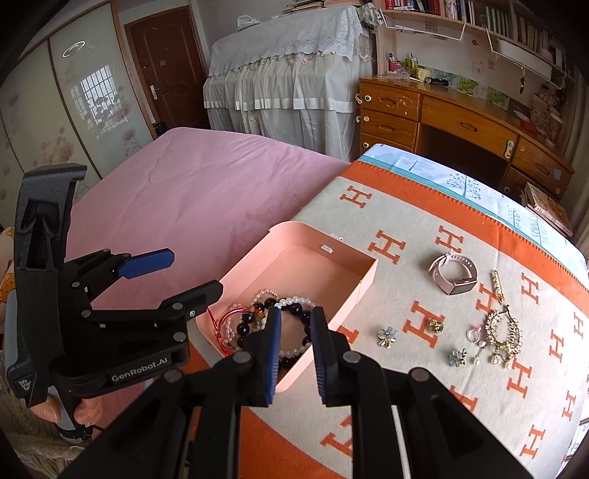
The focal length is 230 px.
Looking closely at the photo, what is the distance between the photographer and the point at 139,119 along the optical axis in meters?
1.68

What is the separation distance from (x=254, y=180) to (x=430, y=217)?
52.6 centimetres

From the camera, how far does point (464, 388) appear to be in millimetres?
153

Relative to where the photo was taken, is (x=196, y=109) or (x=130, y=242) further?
(x=196, y=109)

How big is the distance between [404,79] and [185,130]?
142.7 cm

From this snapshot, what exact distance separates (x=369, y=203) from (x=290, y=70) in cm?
121.6

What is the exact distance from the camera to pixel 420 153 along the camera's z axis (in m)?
1.06

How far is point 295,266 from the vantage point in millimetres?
295

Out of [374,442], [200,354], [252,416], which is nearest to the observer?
[374,442]

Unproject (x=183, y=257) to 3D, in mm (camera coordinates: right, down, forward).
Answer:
(-281, 41, 523)

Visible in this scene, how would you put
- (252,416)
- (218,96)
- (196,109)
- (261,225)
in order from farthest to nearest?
(196,109) > (218,96) > (261,225) > (252,416)

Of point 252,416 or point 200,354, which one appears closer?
point 252,416

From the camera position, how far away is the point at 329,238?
26.4 centimetres

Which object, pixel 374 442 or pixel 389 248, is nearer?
pixel 374 442

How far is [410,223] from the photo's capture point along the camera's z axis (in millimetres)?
321

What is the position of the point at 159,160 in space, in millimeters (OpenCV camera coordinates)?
(-752, -454, 1051)

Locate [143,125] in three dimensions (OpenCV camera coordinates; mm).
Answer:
(-1545, -1209, 1746)

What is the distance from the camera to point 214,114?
72.55 inches

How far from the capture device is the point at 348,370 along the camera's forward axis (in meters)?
0.07

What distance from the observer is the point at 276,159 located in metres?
0.76

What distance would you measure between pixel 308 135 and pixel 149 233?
1.10 metres

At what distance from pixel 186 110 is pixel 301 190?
111.81 inches

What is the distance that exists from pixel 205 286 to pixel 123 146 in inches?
98.02
